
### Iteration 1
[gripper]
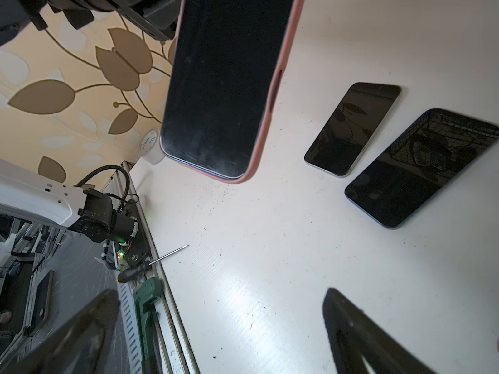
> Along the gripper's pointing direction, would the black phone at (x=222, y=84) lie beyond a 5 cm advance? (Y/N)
Y

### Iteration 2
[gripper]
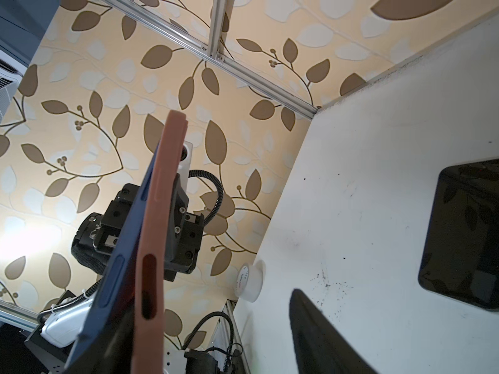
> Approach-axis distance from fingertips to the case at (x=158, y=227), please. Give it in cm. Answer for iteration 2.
1
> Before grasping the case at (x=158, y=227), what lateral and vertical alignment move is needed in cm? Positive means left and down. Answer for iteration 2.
[+2, -3]
